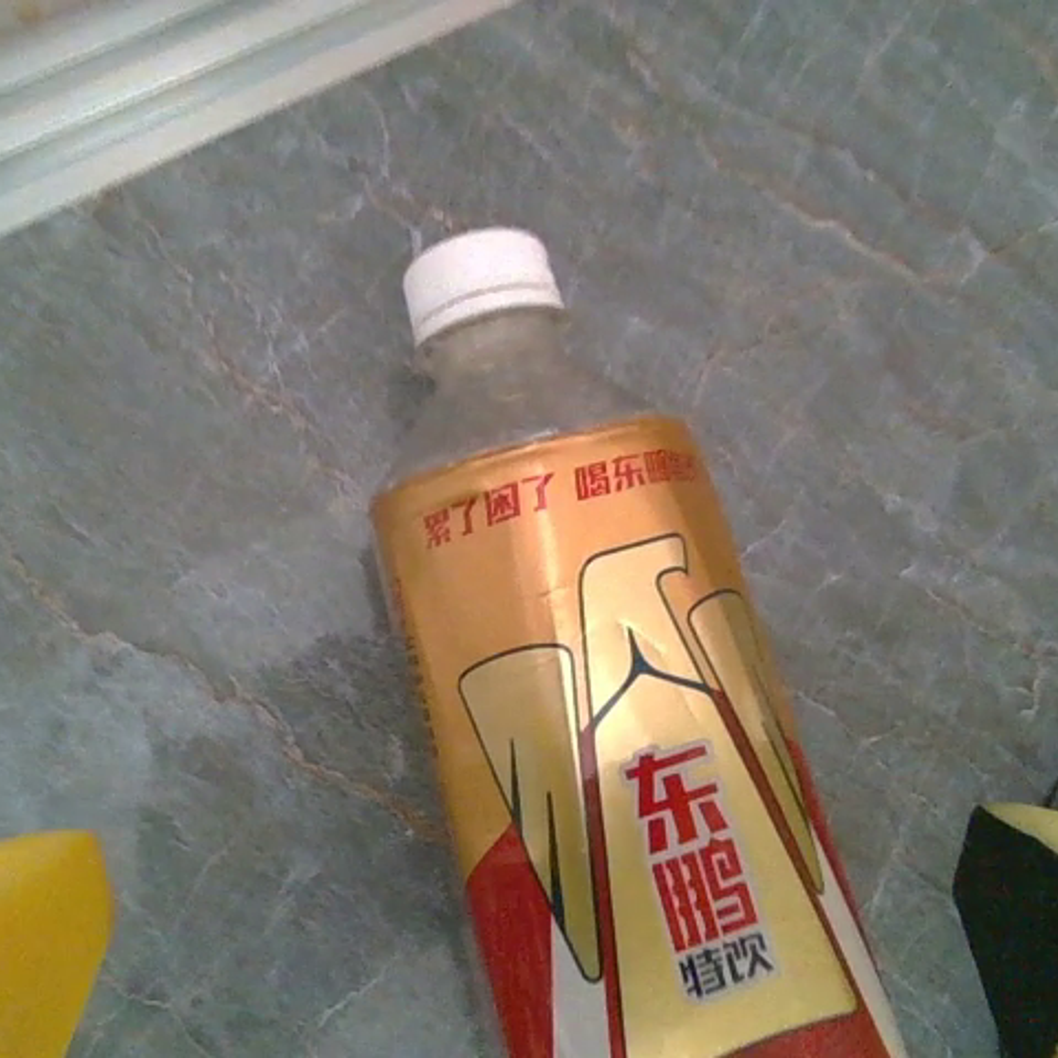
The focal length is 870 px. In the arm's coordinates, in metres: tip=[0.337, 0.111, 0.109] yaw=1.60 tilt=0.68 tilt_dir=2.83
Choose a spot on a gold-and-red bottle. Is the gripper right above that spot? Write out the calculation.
Gold-and-red bottle: at (640, 772)
Going straight down, the gripper lands at: (456, 800)
Offset right in the picture ≈ 0.026 m
Offset up in the picture ≈ 0.005 m
Picture right, in the arm's axes = (cos(yaw), sin(yaw)) = (cos(1.60), sin(1.60)) = (-0.029, 1.000)
Picture up, in the arm's axes = (-sin(yaw), cos(yaw)) = (-1.000, -0.029)
Move = offset right × picture right + offset up × picture up = 0.026 × (-0.029, 1.000) + 0.005 × (-1.000, -0.029) = (-0.006, 0.026) m
New position = tip + move = (0.337, 0.111) + (-0.006, 0.026) = (0.331, 0.137) m
Length of the move = √((-0.006)² + 0.026²) = 0.027 m
Lined up (within 0.02 m)? 0.027 ≥ 0.02, so no
